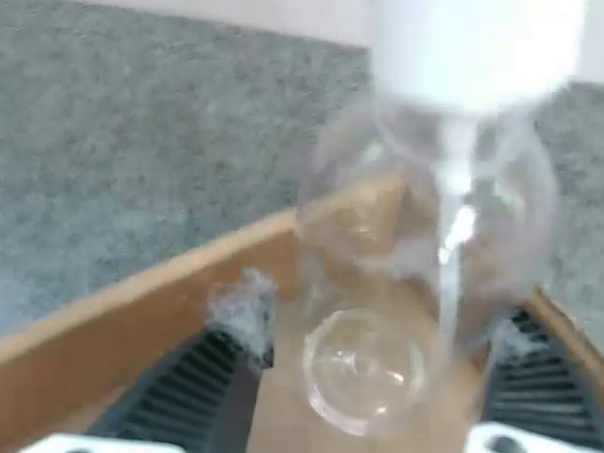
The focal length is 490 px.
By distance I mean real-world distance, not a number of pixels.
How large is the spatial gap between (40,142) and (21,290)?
6.7 cm

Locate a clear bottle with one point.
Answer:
[420,251]

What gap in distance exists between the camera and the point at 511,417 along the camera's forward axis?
82 mm

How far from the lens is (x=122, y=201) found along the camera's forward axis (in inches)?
7.14

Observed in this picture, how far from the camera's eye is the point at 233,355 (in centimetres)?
10.7

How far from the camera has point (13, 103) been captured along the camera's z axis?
209 mm

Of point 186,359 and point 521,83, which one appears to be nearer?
point 521,83

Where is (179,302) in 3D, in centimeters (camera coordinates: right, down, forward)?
(-3.1, 1.9, 12.4)

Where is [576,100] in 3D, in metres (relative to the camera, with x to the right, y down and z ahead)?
(0.119, -0.055, 0.215)

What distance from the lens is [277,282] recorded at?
14.2cm

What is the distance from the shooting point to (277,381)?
0.470 ft

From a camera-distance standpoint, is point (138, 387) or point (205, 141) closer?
point (138, 387)

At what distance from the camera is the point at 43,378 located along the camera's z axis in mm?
118

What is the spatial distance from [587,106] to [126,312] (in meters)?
0.203

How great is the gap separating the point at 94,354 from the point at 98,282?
0.153ft

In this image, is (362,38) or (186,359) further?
(362,38)

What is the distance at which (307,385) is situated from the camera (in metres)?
0.143

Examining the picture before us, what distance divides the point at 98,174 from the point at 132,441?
132 millimetres
